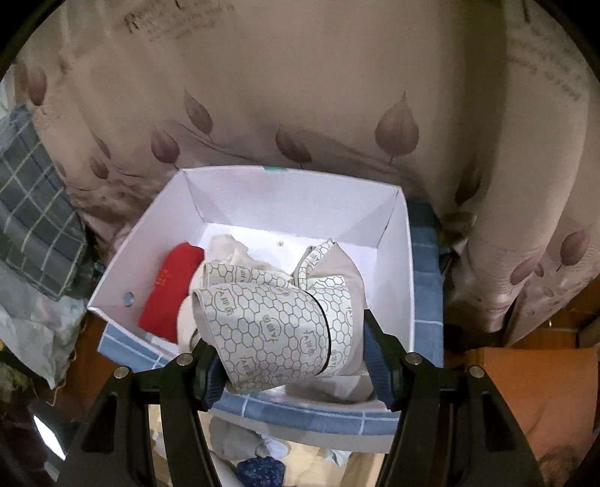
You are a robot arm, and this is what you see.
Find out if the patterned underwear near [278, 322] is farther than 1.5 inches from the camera Yes
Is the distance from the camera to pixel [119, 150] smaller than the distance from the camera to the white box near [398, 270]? No
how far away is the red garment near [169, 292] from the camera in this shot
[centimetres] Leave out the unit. 25.0
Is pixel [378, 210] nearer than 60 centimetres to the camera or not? Yes
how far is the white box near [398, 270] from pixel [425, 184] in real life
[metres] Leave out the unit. 0.172
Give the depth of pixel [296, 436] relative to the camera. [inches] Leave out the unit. 7.6
